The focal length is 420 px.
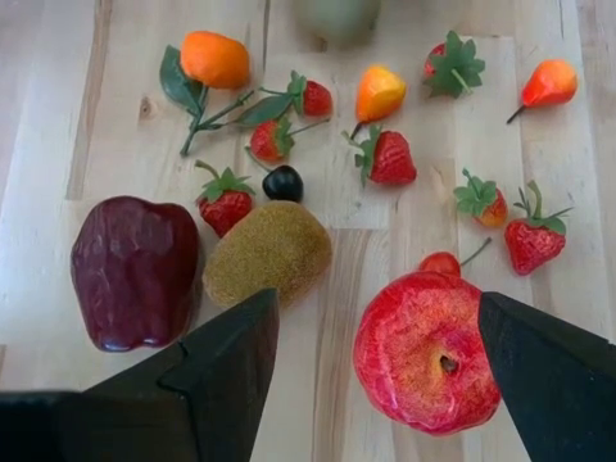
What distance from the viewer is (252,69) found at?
0.978 ft

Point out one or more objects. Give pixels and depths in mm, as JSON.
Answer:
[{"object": "large magenta-red fruit", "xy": [426, 347], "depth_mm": 180}, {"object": "dark red apple", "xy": [134, 270], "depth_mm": 216}]

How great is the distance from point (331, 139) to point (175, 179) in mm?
108

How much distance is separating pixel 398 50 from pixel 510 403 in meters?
0.260

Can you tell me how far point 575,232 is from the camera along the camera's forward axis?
0.801 feet

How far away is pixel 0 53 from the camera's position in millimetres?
328

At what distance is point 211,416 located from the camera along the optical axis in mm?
68

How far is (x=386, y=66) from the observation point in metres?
0.286

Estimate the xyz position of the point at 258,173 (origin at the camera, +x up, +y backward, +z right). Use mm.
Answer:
(38, -279, -32)

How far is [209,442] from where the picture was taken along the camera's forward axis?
68mm

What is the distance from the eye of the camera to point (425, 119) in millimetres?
273

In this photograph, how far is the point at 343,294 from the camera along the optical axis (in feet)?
0.837

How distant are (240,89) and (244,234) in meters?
0.125

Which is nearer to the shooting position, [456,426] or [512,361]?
[512,361]

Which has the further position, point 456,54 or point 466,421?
point 456,54

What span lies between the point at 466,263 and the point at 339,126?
0.122 meters

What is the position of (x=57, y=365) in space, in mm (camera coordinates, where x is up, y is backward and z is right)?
(-83, -269, -155)

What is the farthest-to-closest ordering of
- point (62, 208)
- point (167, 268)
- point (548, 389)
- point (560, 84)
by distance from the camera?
point (62, 208), point (560, 84), point (167, 268), point (548, 389)
